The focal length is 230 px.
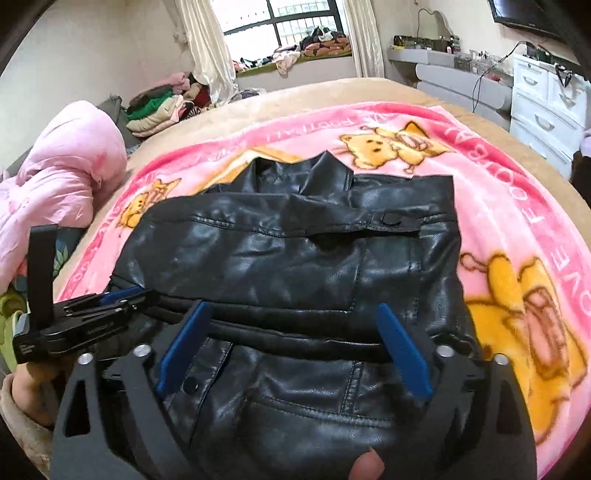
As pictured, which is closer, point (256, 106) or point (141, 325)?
point (141, 325)

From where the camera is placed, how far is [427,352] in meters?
0.067

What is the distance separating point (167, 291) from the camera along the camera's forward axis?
0.199m

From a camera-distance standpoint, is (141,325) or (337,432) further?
(141,325)

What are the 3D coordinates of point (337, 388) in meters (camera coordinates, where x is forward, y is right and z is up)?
(0.135, 0.031, -0.103)

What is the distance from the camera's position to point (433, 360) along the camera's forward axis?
0.206ft

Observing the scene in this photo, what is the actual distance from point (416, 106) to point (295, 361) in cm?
63.2

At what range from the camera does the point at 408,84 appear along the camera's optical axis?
1929 mm

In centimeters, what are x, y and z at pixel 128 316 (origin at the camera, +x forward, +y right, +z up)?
(15.7, -15.0, -6.7)

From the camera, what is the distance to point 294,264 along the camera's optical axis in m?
0.186

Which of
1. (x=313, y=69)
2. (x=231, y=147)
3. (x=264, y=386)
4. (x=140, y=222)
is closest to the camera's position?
(x=264, y=386)

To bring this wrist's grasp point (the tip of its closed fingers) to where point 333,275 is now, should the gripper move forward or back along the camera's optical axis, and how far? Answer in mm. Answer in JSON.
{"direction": "forward", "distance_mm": 31}

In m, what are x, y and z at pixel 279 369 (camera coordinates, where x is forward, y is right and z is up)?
(0.155, -0.011, -0.097)

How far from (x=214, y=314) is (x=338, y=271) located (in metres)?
0.111

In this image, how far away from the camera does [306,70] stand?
208.6cm

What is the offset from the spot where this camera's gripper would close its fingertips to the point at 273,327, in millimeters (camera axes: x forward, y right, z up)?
(36, -17, -28)

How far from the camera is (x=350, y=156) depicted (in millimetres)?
367

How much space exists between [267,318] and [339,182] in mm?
192

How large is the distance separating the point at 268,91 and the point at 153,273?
275.4 cm

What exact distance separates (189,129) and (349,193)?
126.6 cm

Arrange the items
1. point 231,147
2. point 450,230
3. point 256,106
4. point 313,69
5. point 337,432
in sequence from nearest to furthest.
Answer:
point 337,432 → point 450,230 → point 231,147 → point 256,106 → point 313,69

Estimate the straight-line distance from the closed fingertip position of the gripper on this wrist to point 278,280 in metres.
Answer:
0.050

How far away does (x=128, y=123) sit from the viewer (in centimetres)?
144.7

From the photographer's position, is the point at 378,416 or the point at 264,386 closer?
the point at 378,416

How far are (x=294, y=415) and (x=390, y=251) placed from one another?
13.5 centimetres

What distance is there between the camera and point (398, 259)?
14.7cm

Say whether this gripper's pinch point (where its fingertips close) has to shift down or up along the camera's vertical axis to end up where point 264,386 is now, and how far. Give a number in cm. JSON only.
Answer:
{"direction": "down", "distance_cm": 7.0}
